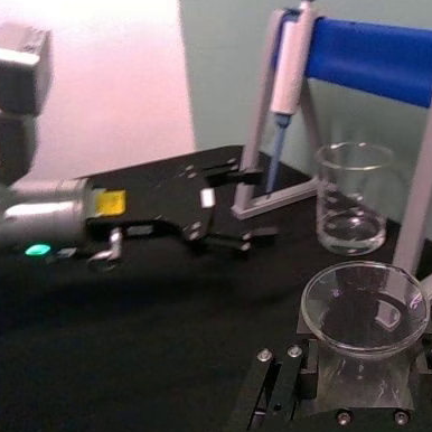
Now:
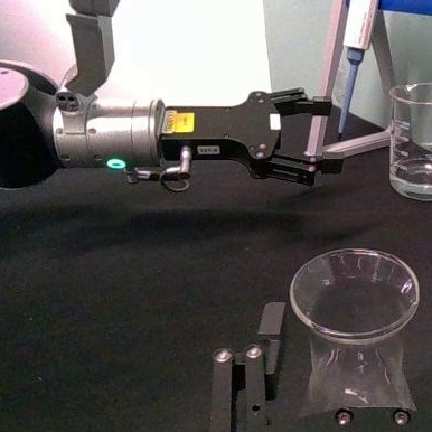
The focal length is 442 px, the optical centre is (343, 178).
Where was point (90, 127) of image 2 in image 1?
[8, 215]
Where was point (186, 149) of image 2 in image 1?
[116, 231]
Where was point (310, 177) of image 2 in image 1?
[244, 254]
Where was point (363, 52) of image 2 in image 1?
[290, 116]
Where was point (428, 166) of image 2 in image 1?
[354, 220]
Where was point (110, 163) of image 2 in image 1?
[29, 251]
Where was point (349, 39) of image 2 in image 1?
[277, 102]
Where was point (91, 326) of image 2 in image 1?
[7, 429]
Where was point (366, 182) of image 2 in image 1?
[295, 238]
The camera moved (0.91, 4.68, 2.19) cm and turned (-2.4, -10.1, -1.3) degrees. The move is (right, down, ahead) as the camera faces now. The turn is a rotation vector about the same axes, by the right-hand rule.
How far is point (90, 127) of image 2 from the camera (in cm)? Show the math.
In image 1: (8, 215)
Lens distortion: too large to triangulate
Depth by eye ≈ 33.1 cm
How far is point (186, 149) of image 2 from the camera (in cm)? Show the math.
In image 1: (116, 231)
Lens distortion: small
Without the rotation = (116, 231) rotated by (2.4, 10.1, 1.3) degrees = (207, 205)
Disparity in y = 205 - 149 = 56 px
Pixels from centre = 205 - 178 = 27 px
Depth = (focal length × move down - pixels from centre × move ahead) / disparity = (442 × 4.68 - 27 × 2.19) / 56 = (2068.56 - 59.13) / 56 = 2009.43 / 56 = 35.9 cm
